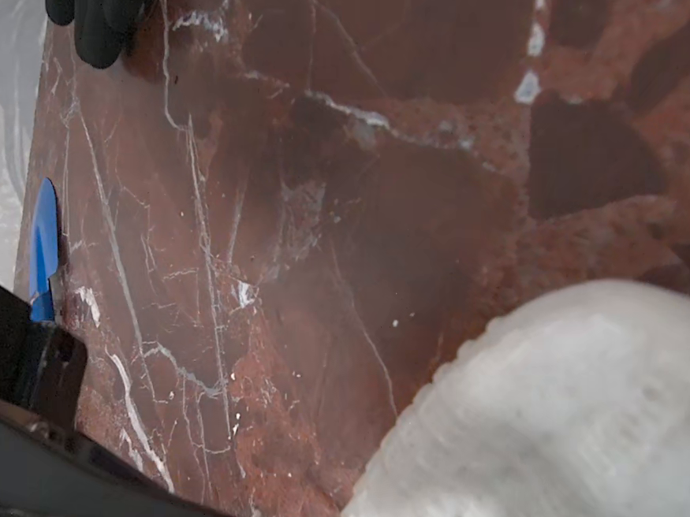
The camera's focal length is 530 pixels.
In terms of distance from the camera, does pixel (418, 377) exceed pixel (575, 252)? yes
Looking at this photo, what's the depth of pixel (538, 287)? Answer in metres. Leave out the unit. 0.129
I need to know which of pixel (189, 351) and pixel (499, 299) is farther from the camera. pixel (189, 351)
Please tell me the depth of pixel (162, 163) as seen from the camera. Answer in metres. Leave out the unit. 0.274
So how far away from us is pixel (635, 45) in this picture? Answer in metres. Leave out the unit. 0.122
